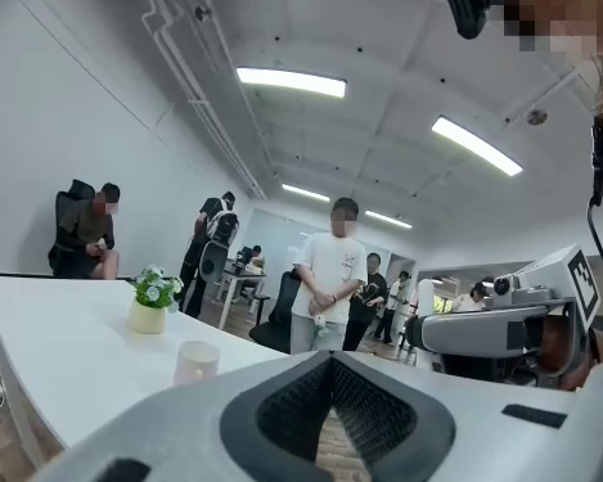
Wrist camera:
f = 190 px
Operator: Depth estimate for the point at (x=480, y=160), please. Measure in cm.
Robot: 240.3 cm
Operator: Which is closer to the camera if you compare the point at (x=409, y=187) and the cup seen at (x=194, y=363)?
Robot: The cup seen at (x=194, y=363)
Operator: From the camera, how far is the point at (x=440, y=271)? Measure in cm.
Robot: 416.6 cm
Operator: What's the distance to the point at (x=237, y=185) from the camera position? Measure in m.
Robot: 5.298 m
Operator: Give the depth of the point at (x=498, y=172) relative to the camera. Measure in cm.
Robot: 236.4 cm
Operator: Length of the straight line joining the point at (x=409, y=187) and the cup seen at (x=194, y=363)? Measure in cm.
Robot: 505.9 cm
